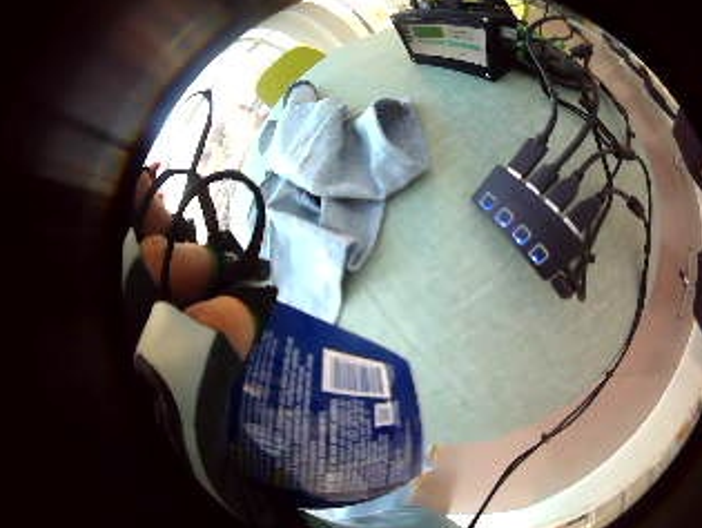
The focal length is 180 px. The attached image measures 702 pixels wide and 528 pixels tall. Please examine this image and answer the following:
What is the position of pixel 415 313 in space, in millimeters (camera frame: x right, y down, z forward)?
(65, 52, 177)

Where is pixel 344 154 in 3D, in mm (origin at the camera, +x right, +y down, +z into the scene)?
(-16, -122, 187)

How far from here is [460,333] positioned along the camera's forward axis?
149 millimetres

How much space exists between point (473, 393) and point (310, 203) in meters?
0.295

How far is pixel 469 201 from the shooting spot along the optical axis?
0.435ft

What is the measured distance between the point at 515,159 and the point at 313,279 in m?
0.261

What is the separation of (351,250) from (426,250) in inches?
2.93

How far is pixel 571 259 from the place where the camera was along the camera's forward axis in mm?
53

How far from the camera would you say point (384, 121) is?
164mm

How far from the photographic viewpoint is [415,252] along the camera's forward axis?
170mm

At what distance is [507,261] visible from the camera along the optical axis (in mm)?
116

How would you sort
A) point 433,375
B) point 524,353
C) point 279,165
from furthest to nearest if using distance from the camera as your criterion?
1. point 279,165
2. point 433,375
3. point 524,353

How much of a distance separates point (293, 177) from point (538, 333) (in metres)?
0.316

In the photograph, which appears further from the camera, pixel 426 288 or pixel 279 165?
pixel 279 165

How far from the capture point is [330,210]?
19.3 centimetres

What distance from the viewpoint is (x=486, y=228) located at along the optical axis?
4.93 inches

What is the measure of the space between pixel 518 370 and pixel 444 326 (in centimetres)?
10.0

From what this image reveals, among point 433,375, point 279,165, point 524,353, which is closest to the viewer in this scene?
point 524,353

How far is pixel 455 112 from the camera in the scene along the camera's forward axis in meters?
0.126

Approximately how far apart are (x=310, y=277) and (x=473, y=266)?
0.203m

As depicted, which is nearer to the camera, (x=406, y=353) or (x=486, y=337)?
(x=486, y=337)

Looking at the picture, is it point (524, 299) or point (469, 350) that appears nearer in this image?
point (524, 299)

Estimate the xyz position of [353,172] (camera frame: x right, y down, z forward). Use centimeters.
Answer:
(-0.3, -9.7, 18.3)
